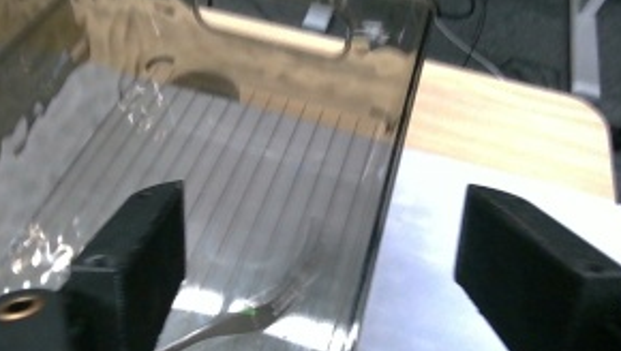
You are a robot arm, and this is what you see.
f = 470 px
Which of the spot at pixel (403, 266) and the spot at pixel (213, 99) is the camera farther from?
spot at pixel (213, 99)
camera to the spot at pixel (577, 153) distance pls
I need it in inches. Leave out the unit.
11.5
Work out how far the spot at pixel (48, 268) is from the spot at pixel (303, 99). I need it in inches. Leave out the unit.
5.9
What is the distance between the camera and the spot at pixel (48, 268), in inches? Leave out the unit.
7.7
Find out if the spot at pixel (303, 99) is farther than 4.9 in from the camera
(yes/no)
Yes.
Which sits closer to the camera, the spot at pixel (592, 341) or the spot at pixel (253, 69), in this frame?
spot at pixel (592, 341)
